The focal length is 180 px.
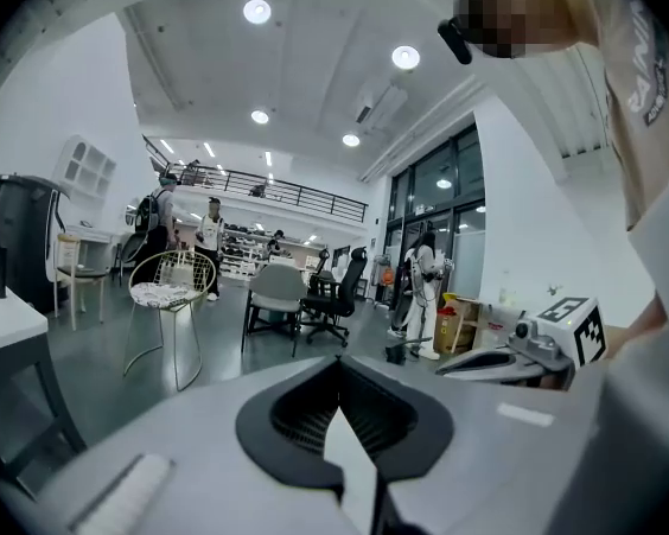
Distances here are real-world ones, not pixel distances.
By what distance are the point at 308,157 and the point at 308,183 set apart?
1062 mm

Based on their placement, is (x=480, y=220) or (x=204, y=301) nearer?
(x=204, y=301)

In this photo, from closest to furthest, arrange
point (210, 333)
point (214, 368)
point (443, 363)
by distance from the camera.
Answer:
1. point (214, 368)
2. point (210, 333)
3. point (443, 363)

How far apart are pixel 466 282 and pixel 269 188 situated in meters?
6.386

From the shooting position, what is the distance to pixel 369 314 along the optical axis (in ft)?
12.435

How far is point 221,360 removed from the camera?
3.716ft

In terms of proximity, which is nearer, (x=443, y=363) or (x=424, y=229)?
(x=443, y=363)

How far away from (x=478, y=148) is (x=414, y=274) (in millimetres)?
3409

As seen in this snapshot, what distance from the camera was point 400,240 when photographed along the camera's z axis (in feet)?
16.553

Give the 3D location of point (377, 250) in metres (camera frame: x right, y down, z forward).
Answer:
(1.378, -0.535, 5.601)

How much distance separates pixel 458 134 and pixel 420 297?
4.214m

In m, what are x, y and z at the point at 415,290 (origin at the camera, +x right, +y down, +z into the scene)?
(1.070, 0.296, 2.222)

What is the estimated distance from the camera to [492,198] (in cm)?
219.9

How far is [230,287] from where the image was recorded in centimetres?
391.5

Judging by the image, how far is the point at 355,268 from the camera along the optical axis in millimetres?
2070

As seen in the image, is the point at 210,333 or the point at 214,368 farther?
the point at 210,333

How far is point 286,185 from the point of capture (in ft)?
19.686

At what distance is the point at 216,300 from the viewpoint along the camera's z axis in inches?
101.68

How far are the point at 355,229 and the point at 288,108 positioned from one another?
4.474 metres

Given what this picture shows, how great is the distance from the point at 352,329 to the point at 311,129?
19.891 ft

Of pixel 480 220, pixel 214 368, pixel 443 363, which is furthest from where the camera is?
pixel 480 220

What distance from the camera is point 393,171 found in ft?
17.651

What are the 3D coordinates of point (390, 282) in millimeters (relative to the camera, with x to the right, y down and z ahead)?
(1516, 415, 4677)
